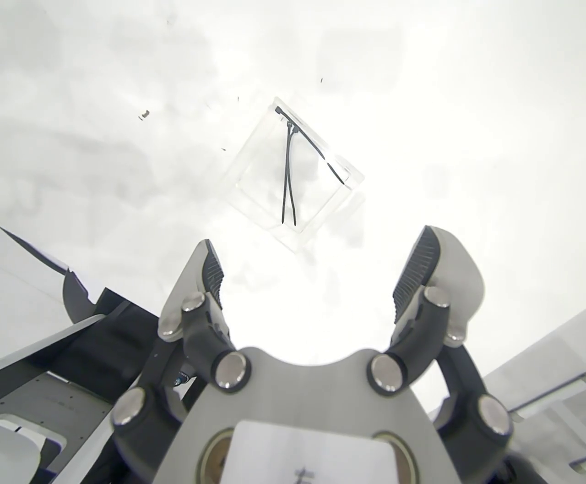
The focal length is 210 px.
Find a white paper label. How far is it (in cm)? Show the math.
Position in the image: (265, 453)
Edges: (229, 452), (393, 452)
Span in the image = 393 − 229 = 164 px
Real span ≈ 3.8 cm
Depth = focal length × real span ÷ span in the image = 210 × 3.8 ÷ 164 = 4.9 cm
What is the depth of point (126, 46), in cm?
17.9
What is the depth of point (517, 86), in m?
0.179
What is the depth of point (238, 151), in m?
0.204
